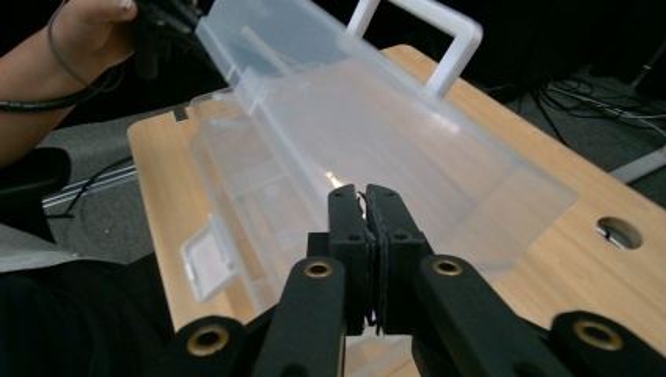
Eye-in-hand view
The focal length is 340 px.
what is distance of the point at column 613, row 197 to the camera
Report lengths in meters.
about 0.462 m
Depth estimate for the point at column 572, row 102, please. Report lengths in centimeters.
about 170.0 cm
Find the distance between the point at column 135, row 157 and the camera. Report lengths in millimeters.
about 525 mm
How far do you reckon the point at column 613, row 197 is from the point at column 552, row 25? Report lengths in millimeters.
about 1321 mm
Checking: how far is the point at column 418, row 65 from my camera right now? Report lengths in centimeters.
about 70.3 cm
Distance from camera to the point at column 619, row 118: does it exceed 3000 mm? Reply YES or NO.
NO
